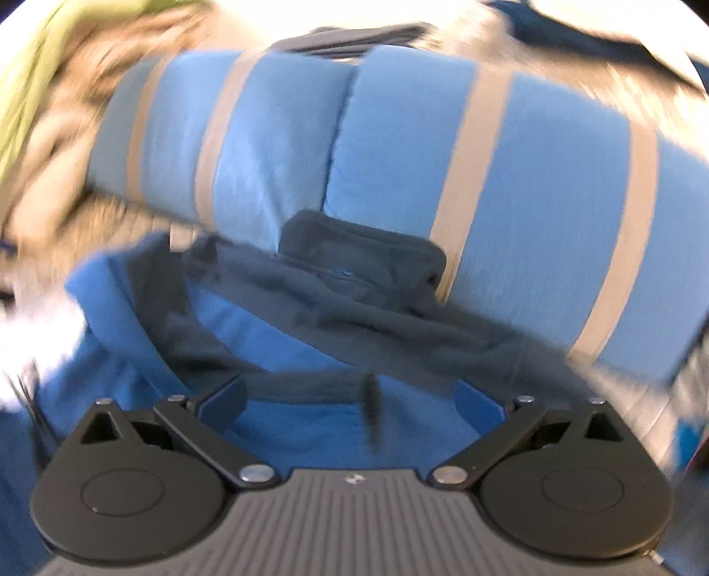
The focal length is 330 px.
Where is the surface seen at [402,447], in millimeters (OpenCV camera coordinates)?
(37, 116, 242)

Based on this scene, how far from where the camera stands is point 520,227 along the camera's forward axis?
29.7 centimetres

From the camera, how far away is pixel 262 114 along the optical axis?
1.173 ft

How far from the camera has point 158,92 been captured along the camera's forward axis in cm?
38.7

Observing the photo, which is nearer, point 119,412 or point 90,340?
point 119,412

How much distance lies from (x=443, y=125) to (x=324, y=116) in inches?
5.72

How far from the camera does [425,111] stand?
29.3cm

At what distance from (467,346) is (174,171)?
475mm

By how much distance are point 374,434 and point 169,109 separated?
53.2 cm

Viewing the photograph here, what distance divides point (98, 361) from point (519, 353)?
40.6 cm

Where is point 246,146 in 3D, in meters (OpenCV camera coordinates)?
(-0.139, -0.199, 0.373)

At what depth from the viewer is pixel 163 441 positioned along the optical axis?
2.95 inches

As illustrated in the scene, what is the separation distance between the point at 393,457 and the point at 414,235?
0.709 ft

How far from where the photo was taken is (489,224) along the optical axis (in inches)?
12.15

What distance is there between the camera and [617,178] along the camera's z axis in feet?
0.798

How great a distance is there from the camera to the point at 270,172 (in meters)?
0.374

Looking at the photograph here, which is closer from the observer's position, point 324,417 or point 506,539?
point 506,539

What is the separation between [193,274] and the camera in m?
0.332

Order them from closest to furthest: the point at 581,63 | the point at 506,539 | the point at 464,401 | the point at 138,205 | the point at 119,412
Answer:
the point at 506,539 < the point at 119,412 < the point at 464,401 < the point at 581,63 < the point at 138,205

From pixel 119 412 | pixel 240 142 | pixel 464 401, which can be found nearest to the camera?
pixel 119 412

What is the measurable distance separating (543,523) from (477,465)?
0.070 feet

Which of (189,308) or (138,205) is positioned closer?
(189,308)

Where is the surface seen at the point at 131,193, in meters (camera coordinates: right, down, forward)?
(-0.409, -0.198, 0.478)
